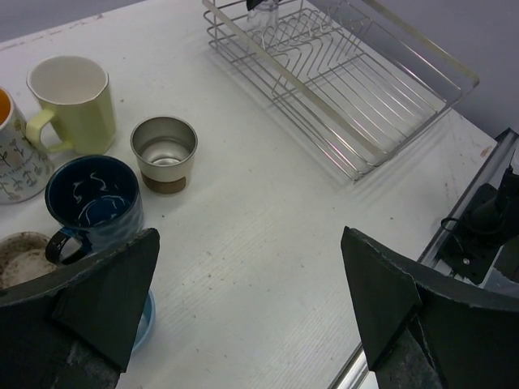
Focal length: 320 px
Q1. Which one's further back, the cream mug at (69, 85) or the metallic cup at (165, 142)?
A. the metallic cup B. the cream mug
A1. A

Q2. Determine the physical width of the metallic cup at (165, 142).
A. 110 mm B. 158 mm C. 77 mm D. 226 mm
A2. C

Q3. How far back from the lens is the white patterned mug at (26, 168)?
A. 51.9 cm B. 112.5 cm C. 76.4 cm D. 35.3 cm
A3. D

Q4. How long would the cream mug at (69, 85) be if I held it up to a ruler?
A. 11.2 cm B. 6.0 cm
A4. A

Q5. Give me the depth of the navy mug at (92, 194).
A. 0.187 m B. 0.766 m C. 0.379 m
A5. C

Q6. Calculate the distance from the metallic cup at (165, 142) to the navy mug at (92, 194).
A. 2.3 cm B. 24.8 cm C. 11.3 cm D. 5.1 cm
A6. C

